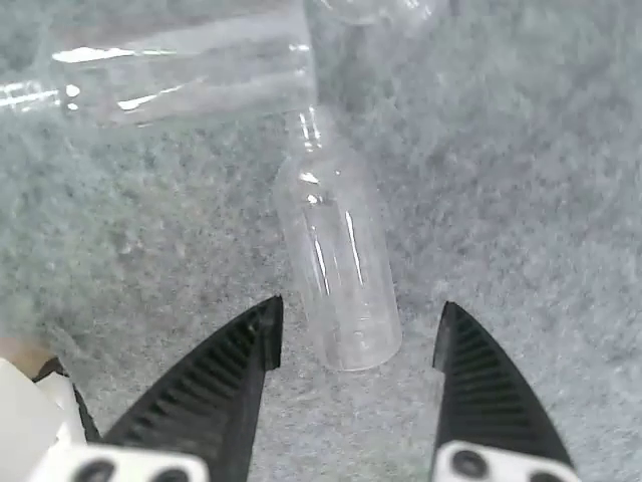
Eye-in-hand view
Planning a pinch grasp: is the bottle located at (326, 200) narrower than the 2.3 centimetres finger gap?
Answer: No
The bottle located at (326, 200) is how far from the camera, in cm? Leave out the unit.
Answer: 22
